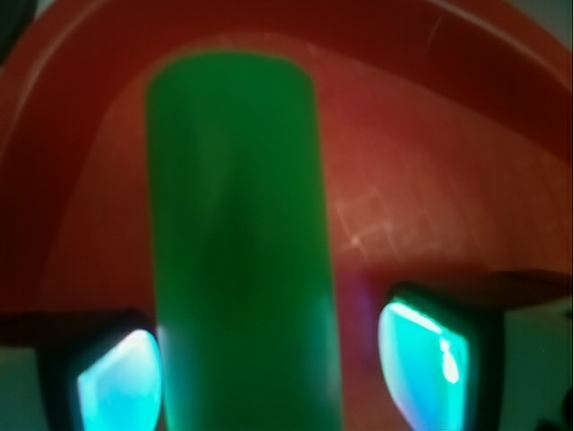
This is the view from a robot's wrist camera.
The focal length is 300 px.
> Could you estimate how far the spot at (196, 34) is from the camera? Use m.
0.059 m.
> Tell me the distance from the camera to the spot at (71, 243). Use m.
0.063 m.
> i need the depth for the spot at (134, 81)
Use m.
Around 0.061 m.
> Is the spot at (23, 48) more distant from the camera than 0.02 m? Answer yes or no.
yes
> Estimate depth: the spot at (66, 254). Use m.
Roughly 0.063 m.
